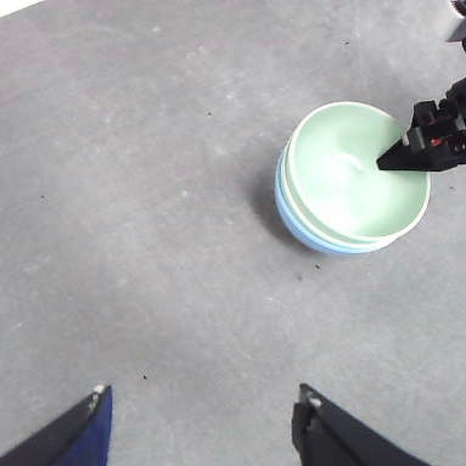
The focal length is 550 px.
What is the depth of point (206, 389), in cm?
52.3
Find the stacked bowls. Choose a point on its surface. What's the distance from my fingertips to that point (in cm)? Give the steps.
Where the fingertips would meet: at (203, 404), depth ≈ 13.3 cm
Stacked bowls: at (351, 180), depth ≈ 56.5 cm
Ahead = object depth - fingertip depth = 56.5 - 13.3 = 43.2 cm
Right of the fingertips ≈ 15.0 cm
Down from the fingertips ≈ -14.2 cm
Straight-line distance = √(ahead² + right² + down²) = √(43.2² + 15.0² + (-14.2)²) = 47.9 cm
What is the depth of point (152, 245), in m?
0.592
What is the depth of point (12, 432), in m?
0.497
